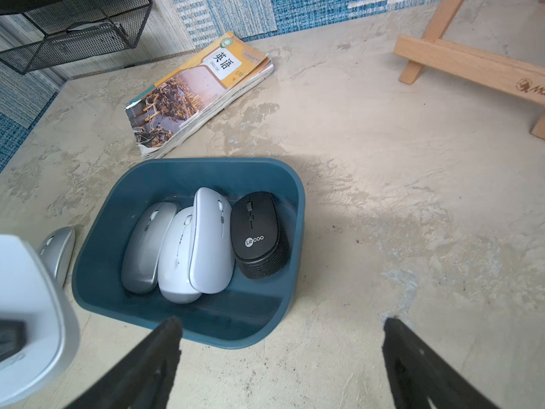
Q: Need the farther of the point at (x=359, y=359) and the point at (x=236, y=170) from the camera.
A: the point at (x=236, y=170)
Q: Not the pixel distance, the real one: how far is the point at (x=529, y=370) from the point at (x=236, y=170) (centimetres)?
A: roughly 30.1 cm
Q: I need to know: is the point at (x=273, y=352) nearer the camera than the point at (x=387, y=340) is? Return a boolean.
A: false
Q: Tell me the distance from the viewpoint to the point at (x=316, y=274). Give it in centimetres.
A: roughly 24.4 cm
Q: Would you say the point at (x=529, y=370) sits under 36 cm away from the camera? Return a boolean.
A: true
Q: Need depth of the point at (x=233, y=255) from the camera. Give it in centimetres.
A: roughly 26.8 cm
Q: Find the real distance, not the image one, between the point at (x=273, y=352) and the point at (x=233, y=255). Give it in centimetres.
A: roughly 10.1 cm
